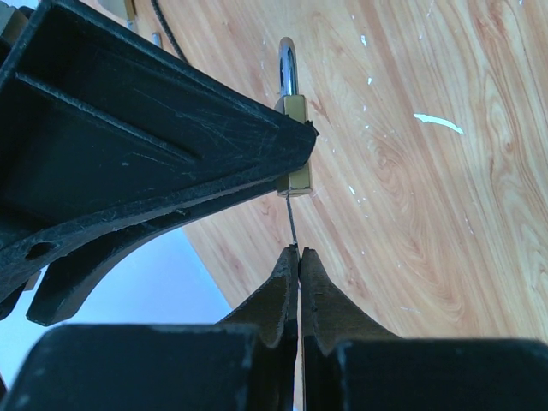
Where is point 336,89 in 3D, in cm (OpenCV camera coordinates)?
(4.7, -8.7, 27.5)

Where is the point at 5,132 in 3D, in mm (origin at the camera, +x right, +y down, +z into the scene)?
(-69, -19, 101)

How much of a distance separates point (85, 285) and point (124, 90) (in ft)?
0.278

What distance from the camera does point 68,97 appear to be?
0.330 feet

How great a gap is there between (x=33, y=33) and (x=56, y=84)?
0.014m

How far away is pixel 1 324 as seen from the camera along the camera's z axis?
23.71 inches

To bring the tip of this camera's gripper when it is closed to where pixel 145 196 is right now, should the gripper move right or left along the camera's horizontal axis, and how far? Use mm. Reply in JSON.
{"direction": "left", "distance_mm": 48}

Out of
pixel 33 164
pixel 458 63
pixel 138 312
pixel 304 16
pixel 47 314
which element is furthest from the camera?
pixel 138 312

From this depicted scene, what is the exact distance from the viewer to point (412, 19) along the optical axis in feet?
0.677

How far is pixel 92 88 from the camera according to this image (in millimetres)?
110

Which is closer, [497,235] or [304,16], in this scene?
[497,235]

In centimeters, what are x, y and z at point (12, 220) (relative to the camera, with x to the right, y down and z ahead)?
(-6.7, 0.4, 10.0)

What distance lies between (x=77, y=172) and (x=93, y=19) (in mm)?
41

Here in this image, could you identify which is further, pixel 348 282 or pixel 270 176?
pixel 348 282

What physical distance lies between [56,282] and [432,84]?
0.717 feet

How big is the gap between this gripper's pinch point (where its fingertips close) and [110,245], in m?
0.075

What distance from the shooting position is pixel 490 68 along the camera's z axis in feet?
0.619

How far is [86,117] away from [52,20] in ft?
0.082

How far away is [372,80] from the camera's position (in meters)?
0.247

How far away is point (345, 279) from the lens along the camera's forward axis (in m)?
0.401

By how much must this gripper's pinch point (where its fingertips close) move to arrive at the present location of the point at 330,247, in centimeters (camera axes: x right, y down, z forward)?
(5.0, 2.5, 24.1)

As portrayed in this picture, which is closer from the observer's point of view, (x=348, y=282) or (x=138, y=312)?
(x=348, y=282)

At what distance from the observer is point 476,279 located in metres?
0.267

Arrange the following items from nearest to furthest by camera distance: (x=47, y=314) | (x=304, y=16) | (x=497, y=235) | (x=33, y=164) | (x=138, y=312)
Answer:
1. (x=33, y=164)
2. (x=47, y=314)
3. (x=497, y=235)
4. (x=304, y=16)
5. (x=138, y=312)

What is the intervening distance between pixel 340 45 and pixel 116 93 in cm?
18.6

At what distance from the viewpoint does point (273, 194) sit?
420 millimetres

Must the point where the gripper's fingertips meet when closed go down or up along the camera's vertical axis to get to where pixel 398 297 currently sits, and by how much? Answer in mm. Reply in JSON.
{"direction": "down", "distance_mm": 70}
